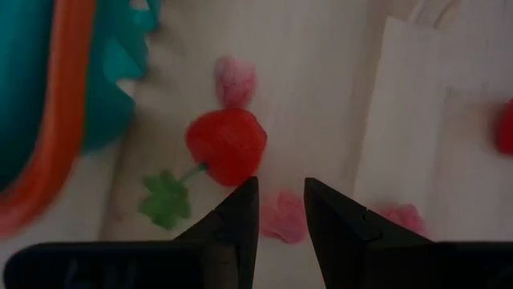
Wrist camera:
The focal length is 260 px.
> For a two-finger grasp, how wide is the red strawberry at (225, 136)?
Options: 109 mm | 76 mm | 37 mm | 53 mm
37 mm
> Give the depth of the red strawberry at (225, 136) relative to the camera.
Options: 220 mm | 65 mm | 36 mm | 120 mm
120 mm
